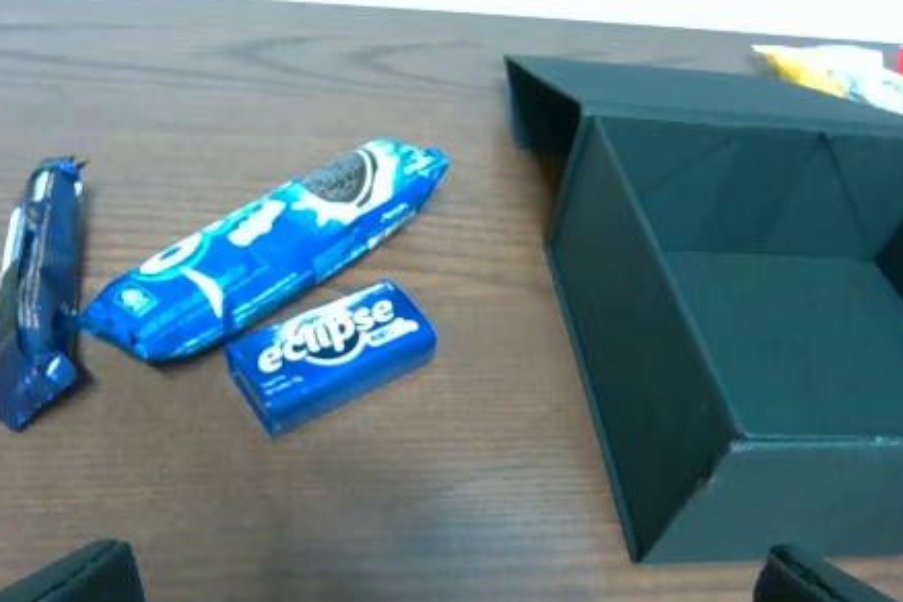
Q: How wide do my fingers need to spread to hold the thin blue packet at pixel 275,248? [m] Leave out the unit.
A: 0.042
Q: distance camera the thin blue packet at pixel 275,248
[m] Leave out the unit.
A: 0.281
